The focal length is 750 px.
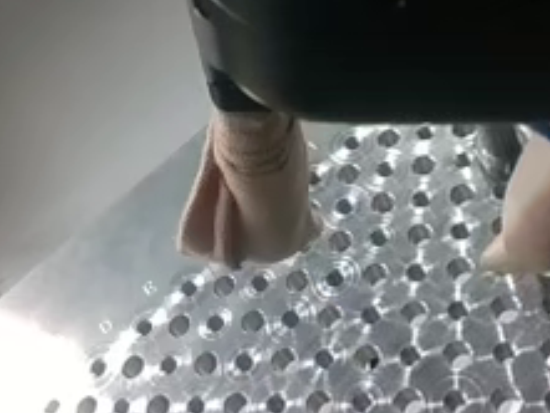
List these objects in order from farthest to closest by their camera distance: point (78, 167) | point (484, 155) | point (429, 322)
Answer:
point (78, 167) > point (484, 155) > point (429, 322)

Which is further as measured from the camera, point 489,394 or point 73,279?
point 73,279

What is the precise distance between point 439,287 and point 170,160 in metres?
0.134

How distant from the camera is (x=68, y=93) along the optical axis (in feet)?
5.223

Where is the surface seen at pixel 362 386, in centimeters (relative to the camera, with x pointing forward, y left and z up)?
(22.7, -2.6, -5.4)

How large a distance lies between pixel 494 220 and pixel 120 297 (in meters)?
0.140

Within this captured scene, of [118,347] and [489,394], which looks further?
[118,347]

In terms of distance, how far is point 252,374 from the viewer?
0.807 ft

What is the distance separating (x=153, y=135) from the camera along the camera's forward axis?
4.653 ft

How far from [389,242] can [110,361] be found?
106 mm

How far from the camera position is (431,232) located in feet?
0.805

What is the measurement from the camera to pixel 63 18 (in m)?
1.756

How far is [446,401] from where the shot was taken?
21.3cm

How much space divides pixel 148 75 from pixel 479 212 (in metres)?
1.337

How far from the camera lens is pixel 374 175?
268mm

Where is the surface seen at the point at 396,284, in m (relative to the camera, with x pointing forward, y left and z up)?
(0.240, -0.039, -0.025)

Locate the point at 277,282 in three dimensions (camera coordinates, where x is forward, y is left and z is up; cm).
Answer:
(26.2, -0.1, -2.6)

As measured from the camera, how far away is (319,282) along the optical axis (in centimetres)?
25.4

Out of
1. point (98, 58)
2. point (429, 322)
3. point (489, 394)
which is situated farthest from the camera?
point (98, 58)

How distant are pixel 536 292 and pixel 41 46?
1.662 meters

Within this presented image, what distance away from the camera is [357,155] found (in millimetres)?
277

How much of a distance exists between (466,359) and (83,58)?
5.026 ft

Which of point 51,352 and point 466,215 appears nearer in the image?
point 466,215
